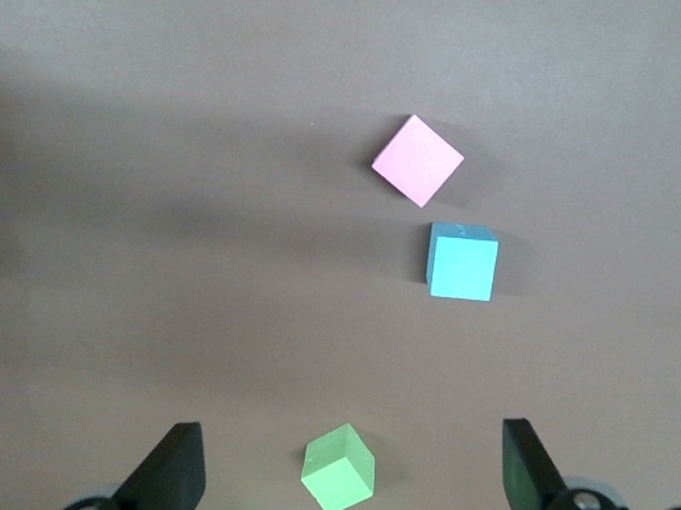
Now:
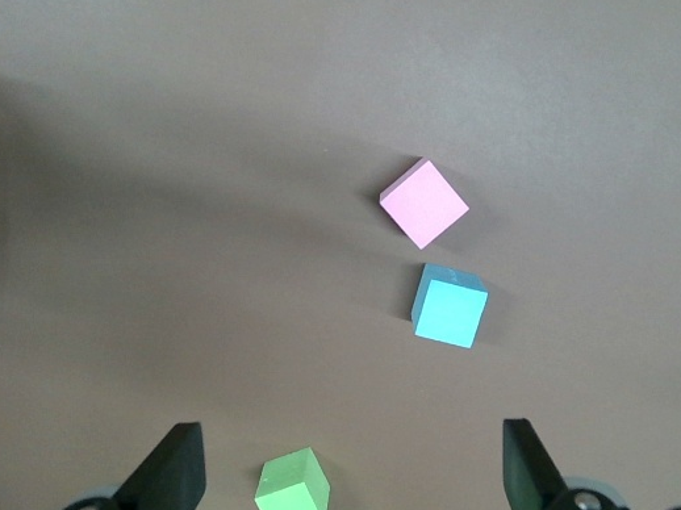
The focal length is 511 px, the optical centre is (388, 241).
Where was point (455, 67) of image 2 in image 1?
[429, 15]
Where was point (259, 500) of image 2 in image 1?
[305, 479]
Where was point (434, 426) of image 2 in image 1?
[468, 385]
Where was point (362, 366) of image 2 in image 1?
[386, 335]
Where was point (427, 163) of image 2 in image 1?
[416, 120]
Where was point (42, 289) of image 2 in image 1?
[66, 306]
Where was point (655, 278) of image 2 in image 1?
[675, 200]
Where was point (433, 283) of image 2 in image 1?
[440, 240]
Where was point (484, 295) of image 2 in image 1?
[495, 244]
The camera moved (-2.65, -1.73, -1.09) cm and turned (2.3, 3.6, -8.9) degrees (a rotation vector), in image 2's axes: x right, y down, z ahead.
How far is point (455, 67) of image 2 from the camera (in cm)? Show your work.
In image 1: (429, 15)
Lens distortion: small
Corrected for the turn = (429, 15) rotated by (-2.3, -3.6, 8.9) degrees = (429, 46)
Disparity in x = 429 - 455 = -26 px
Pixels from centre = 429 - 388 = 41 px
Depth = (focal length · move right - pixels from centre · move ahead) / disparity = (511 · (-2.65) - 41 · (-1.09)) / (-26) = (-1354.15 - (-44.69)) / (-26) = -1309.46 / (-26) = 50.4 cm
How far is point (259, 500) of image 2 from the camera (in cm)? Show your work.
In image 1: (305, 479)
Lens distortion: small
Corrected for the turn = (305, 479) rotated by (-2.3, -3.6, 8.9) degrees = (231, 489)
Disparity in x = 231 - 259 = -28 px
Pixels from centre = 231 - 388 = -157 px
Depth = (focal length · move right - pixels from centre · move ahead) / disparity = (511 · (-2.65) - (-157) · (-1.09)) / (-28) = (-1354.15 - 171.13) / (-28) = -1525.28 / (-28) = 54.5 cm
